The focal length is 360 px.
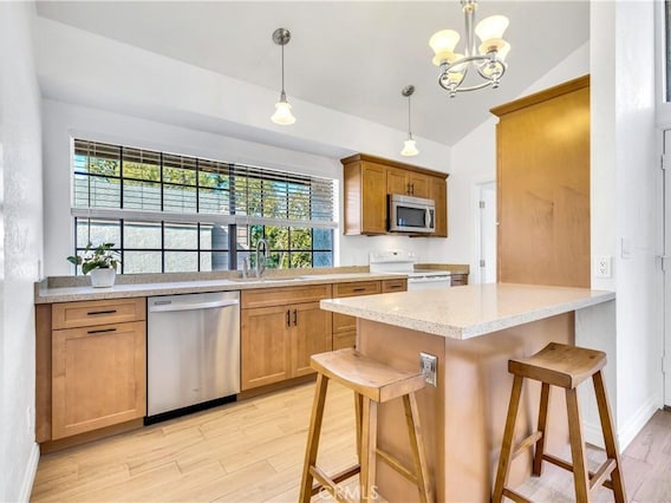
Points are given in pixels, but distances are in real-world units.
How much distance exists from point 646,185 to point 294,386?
10.1 feet

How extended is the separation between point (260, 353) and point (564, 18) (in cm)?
394

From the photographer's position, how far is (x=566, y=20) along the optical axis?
3.16m

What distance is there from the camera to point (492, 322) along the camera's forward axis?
1.18 m

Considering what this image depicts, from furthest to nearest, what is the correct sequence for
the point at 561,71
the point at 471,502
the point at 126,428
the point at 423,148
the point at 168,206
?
the point at 423,148 > the point at 561,71 > the point at 168,206 > the point at 126,428 > the point at 471,502

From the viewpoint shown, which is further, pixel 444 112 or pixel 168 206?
pixel 444 112

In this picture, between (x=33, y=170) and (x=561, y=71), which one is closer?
(x=33, y=170)

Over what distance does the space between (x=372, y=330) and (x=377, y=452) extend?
0.52 metres

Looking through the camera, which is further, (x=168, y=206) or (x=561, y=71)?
(x=561, y=71)

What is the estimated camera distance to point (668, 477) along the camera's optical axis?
67.8 inches

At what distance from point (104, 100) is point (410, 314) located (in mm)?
2674

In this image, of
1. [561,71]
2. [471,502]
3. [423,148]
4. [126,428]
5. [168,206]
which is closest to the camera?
[471,502]

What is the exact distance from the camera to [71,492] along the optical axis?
180 cm

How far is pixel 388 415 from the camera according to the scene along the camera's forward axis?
1.59m

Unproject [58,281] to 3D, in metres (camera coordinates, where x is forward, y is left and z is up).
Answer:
(2.63, 1.96, -0.21)

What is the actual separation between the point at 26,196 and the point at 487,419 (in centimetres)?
250

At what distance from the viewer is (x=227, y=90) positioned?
9.82 feet

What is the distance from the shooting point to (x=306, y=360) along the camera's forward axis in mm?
3121

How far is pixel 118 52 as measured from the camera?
2.54 meters

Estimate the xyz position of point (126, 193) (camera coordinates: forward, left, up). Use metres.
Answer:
(2.96, 1.67, 0.47)

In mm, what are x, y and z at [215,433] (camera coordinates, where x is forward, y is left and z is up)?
(2327, 761, -1167)

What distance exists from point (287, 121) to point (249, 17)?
31.0 inches

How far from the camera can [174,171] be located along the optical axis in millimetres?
3177
